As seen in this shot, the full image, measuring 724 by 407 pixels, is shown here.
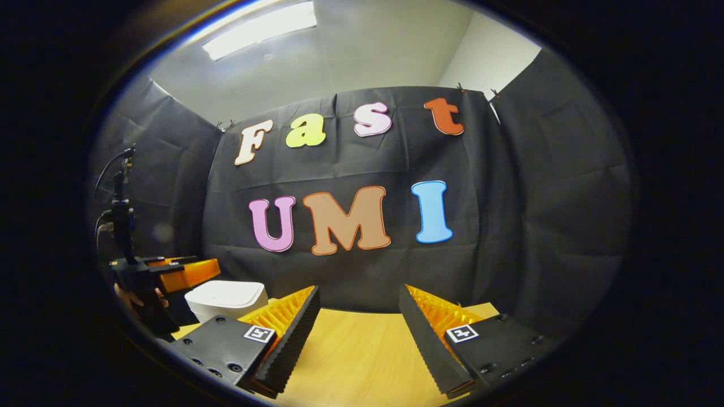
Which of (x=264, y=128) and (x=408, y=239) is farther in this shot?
(x=264, y=128)

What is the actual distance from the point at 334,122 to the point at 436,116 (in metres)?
0.51

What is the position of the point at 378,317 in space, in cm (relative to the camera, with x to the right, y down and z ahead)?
(9.4, 45.5, 67.4)

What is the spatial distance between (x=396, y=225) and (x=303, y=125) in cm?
75.5

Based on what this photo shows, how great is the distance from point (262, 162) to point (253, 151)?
12.6 centimetres

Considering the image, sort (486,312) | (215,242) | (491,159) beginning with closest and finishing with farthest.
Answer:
(486,312) → (491,159) → (215,242)

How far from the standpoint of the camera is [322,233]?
0.79m

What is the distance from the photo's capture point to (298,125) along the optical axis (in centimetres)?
85.6

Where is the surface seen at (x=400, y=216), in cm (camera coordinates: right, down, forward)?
(17.8, -2.4, 72.8)

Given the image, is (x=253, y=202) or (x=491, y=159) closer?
(x=491, y=159)

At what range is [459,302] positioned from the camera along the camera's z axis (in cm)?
65.3

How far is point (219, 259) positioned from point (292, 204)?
0.60 m

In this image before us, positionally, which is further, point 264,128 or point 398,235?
point 264,128

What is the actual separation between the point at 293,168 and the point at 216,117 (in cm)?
85.7

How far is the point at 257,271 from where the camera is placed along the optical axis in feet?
2.77

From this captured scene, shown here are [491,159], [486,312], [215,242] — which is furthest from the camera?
[215,242]

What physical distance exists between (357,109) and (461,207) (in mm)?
737

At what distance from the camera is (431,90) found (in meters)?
0.72

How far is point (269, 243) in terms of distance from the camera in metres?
0.84

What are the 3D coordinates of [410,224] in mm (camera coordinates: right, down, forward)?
(220, 12, 718)

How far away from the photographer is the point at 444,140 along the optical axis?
27.38 inches

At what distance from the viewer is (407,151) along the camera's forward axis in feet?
2.39

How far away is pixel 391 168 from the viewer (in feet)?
2.42
